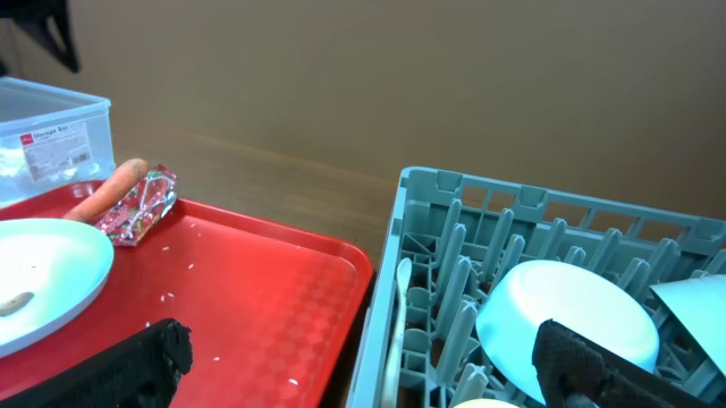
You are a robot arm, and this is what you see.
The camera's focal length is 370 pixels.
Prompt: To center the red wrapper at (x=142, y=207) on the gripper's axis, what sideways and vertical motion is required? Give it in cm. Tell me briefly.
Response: It's 26 centimetres to the left and 11 centimetres down.

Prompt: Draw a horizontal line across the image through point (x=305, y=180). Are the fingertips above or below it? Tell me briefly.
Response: In the image, the fingertips are below point (x=305, y=180).

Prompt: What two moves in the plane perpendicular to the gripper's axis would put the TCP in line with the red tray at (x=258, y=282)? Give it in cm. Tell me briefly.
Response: Shift 10 centimetres to the left and 15 centimetres down.

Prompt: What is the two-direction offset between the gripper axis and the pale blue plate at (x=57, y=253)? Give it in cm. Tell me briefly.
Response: You'd move 30 centimetres to the left and 12 centimetres down.

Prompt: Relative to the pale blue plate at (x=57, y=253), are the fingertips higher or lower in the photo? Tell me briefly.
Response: In the photo, the fingertips appear lower than the pale blue plate at (x=57, y=253).

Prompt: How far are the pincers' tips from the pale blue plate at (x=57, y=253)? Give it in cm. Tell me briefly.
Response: 39 centimetres in a straight line.

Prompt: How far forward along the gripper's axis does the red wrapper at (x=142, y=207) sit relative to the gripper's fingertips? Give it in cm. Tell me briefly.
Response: Around 32 centimetres to go.

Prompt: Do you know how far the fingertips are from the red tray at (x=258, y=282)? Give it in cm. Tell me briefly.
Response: The fingertips are 29 centimetres from the red tray at (x=258, y=282).

